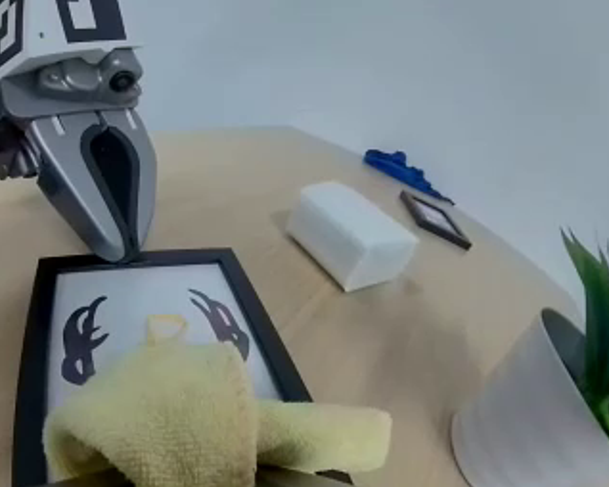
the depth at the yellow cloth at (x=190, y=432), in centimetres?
6.1 cm
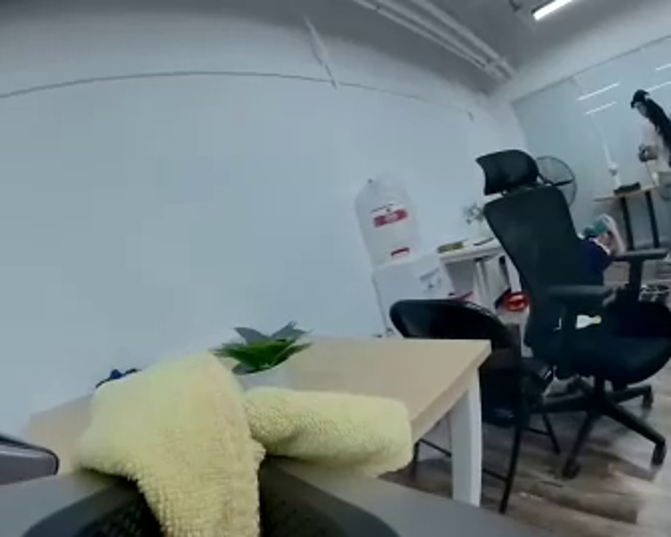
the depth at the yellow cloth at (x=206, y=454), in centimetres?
6.8 cm
